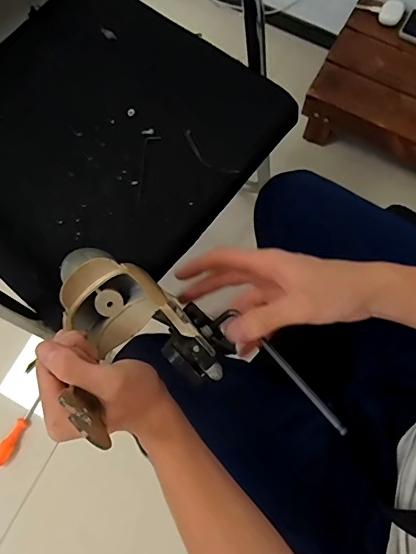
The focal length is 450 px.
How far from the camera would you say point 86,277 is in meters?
0.443

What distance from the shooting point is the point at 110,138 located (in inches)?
25.60

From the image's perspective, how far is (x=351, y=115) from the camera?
0.972 meters

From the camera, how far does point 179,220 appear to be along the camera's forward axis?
0.623 m

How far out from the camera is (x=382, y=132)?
980 millimetres

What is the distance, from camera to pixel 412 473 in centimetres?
43.2

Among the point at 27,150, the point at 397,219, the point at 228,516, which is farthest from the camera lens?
the point at 27,150

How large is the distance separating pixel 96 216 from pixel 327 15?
3.000 feet

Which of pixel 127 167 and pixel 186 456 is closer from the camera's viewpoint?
pixel 186 456

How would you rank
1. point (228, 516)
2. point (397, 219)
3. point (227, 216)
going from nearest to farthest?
point (228, 516) < point (397, 219) < point (227, 216)

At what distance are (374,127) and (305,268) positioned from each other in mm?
754

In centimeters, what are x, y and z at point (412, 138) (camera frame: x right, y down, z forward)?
(42.8, -29.0, 94.9)

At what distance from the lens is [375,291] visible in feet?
1.109

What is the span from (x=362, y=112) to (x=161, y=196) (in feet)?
1.864

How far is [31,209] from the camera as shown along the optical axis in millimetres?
621

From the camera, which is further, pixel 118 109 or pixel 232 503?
pixel 118 109

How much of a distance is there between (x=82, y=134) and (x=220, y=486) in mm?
520

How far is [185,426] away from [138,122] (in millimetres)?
464

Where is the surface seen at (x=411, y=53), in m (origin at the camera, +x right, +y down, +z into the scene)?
(0.446, -0.491, 1.000)

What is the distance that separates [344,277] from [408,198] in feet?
3.151

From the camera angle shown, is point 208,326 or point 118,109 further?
point 118,109

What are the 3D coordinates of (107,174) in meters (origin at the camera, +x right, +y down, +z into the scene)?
(-0.143, -0.146, 0.640)

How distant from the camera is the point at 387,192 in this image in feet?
3.908
